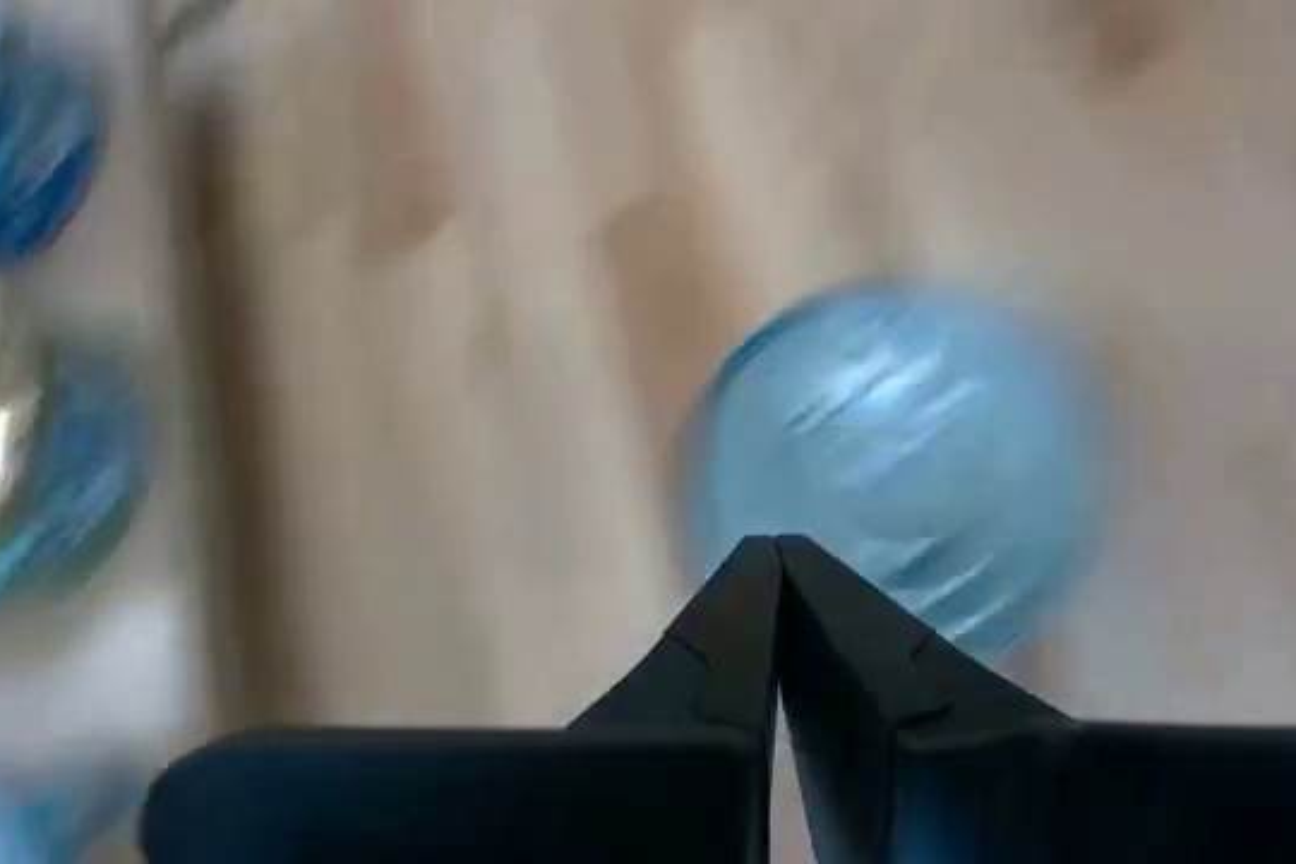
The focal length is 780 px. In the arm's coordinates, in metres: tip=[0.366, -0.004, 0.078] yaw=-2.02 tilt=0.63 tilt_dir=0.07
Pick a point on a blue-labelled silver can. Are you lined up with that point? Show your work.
Blue-labelled silver can: at (20, 99)
Spot straight below the gripper: (877, 580)
Offset right in the image: about -0.226 m
Offset up in the image: about 0.137 m
Image right, in the arm's axes = (cos(yaw), sin(yaw)) = (cos(-2.02), sin(-2.02)) = (-0.434, -0.901)
Image up, in the arm's axes = (-sin(yaw), cos(yaw)) = (0.901, -0.434)
Move = offset right * image right + offset up * image up = -0.226 * (-0.434, -0.901) + 0.137 * (0.901, -0.434) = (0.222, 0.144) m
Target = tip + move = (0.366, -0.004) + (0.222, 0.144) = (0.588, 0.140) m
Distance to move = sqrt(0.222^2 + 0.144^2) = 0.265 m
Lined up (within 0.02 m)? 0.265 >= 0.02, so no
